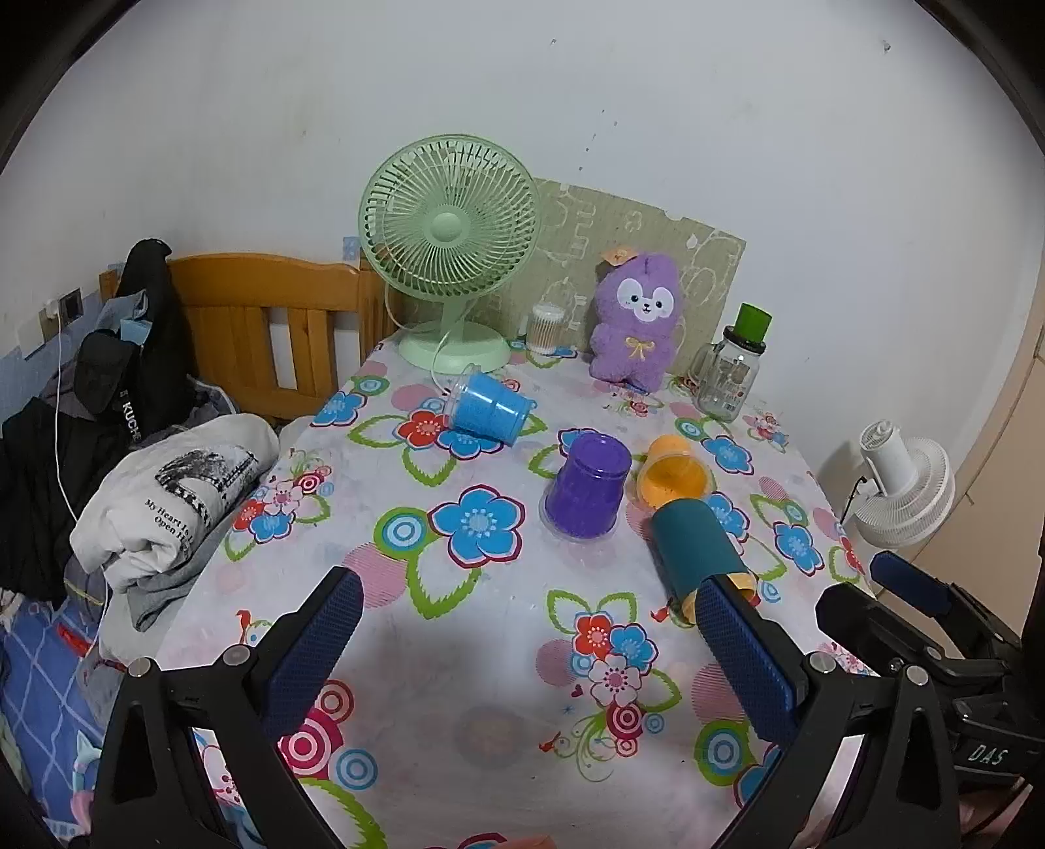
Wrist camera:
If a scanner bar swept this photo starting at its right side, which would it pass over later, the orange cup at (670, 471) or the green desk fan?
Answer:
the green desk fan
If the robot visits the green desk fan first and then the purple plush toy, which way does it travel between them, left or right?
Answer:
right
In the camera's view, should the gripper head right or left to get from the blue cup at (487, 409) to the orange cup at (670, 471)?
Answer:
right
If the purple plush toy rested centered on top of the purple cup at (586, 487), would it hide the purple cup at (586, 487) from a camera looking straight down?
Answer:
yes
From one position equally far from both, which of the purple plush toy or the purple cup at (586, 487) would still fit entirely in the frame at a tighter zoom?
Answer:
the purple cup
